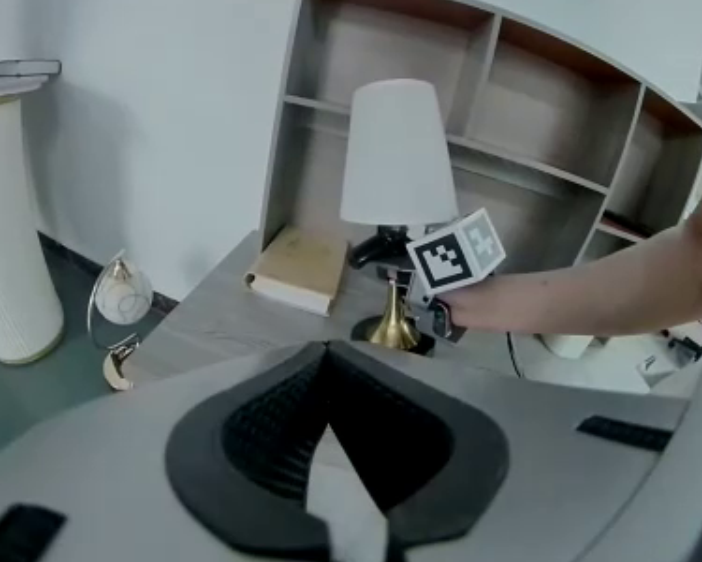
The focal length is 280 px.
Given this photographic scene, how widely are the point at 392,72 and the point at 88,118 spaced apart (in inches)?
34.15

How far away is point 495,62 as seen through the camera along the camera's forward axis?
1.383ft

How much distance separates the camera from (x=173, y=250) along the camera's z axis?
0.745 m

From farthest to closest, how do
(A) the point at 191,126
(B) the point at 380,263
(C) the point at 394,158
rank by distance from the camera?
1. (A) the point at 191,126
2. (B) the point at 380,263
3. (C) the point at 394,158

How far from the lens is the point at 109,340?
28.39 inches

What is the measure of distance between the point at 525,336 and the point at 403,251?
17.63 inches

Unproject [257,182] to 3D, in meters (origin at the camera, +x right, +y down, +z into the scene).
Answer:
(-0.220, -0.226, 0.608)

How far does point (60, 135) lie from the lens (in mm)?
558

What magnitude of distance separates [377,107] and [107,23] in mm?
807

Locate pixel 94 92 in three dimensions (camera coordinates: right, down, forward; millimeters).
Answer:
(-725, -491, 483)

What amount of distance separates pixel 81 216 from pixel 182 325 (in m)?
0.805

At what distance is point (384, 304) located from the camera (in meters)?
0.595

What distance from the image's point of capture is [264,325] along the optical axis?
45.8 centimetres

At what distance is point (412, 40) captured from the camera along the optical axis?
41.9cm

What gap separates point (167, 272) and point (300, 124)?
63.9 cm

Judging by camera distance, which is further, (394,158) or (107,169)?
(107,169)

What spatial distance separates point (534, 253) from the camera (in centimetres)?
63.8

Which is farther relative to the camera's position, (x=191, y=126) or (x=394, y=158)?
(x=191, y=126)

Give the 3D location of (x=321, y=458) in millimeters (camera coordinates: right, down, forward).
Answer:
(-31, 213, 326)

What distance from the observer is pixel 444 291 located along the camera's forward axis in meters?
0.310

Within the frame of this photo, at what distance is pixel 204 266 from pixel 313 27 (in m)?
0.683

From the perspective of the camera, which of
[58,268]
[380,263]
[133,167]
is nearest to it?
[380,263]

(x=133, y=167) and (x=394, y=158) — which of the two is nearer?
(x=394, y=158)
